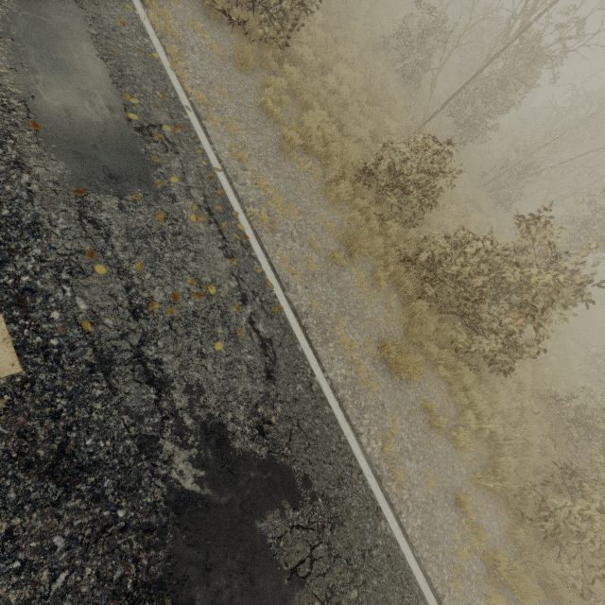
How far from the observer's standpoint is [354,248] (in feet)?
23.4

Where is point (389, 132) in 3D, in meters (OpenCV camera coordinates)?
(3.12, -6.06, 10.80)

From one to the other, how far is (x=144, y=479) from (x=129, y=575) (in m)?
0.83

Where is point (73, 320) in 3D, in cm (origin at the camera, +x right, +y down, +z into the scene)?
(-270, 22, 357)

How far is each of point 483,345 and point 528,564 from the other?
4731 mm

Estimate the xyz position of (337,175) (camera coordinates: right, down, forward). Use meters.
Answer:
(0.96, -3.55, 8.44)

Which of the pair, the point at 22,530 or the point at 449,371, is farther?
the point at 449,371

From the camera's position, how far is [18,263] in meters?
3.49

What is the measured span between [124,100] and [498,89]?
562 inches

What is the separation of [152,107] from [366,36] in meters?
13.1

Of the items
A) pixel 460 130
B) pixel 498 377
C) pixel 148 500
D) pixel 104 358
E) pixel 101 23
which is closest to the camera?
pixel 148 500

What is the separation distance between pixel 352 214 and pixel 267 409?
5.31 metres

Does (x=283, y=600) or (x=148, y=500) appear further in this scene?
(x=283, y=600)

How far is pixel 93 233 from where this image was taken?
4059mm

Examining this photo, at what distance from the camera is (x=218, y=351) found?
14.5 ft

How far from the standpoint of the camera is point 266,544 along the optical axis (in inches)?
150

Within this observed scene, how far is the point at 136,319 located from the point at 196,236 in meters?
1.70

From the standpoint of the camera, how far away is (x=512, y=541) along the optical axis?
6691mm

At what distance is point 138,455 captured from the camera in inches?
135

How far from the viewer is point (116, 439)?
11.1 ft

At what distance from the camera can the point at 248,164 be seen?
21.1ft

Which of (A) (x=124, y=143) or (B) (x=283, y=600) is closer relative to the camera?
(B) (x=283, y=600)

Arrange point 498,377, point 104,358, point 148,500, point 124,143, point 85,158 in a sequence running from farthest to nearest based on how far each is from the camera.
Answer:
point 498,377 > point 124,143 > point 85,158 > point 104,358 > point 148,500
